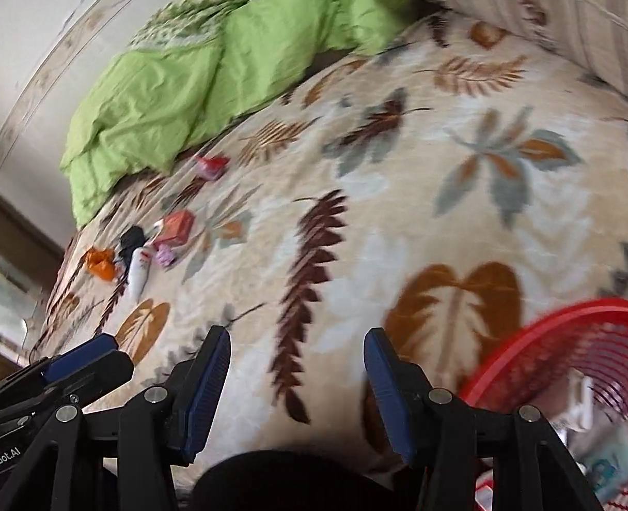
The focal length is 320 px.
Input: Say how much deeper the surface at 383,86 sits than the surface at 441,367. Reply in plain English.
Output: It's 24.3 cm deeper.
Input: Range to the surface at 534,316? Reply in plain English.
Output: It's 18.1 cm away.
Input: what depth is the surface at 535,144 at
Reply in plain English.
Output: It's 24.0 cm away.
